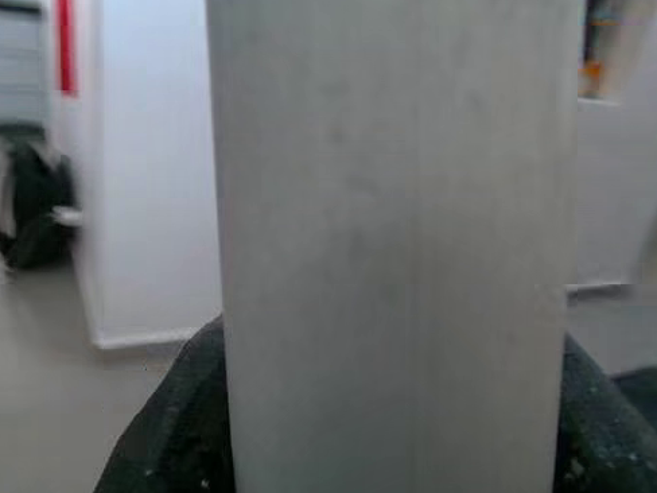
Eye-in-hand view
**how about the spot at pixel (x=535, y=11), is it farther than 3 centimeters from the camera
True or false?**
true

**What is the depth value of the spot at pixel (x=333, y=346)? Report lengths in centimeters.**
approximately 5.5 centimeters

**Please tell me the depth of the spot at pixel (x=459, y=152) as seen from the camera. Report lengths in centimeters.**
approximately 5.4 centimeters

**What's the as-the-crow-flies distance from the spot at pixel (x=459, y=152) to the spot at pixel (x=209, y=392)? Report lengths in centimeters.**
approximately 4.0 centimeters

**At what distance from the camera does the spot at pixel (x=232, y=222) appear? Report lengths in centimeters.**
approximately 5.8 centimeters

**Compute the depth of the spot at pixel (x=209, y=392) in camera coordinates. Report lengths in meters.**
approximately 0.066 meters

